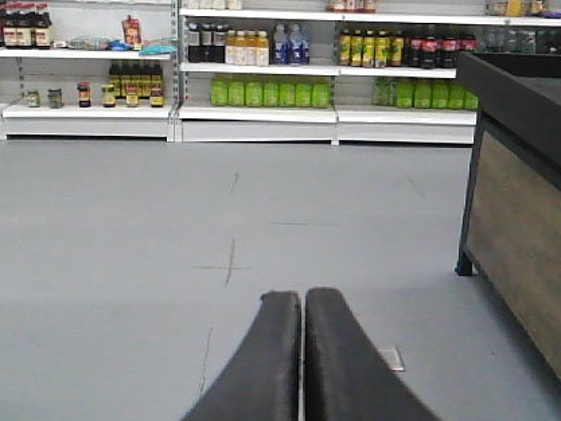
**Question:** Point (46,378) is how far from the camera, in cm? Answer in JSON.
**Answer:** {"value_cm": 171.3}

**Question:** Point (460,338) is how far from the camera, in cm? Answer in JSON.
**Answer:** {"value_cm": 192.3}

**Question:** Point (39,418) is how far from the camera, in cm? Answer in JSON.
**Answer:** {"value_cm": 157.5}

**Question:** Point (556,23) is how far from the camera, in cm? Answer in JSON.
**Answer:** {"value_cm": 360.5}

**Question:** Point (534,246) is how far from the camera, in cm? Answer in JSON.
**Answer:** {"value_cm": 166.5}

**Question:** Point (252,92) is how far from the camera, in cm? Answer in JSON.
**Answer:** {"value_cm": 385.2}

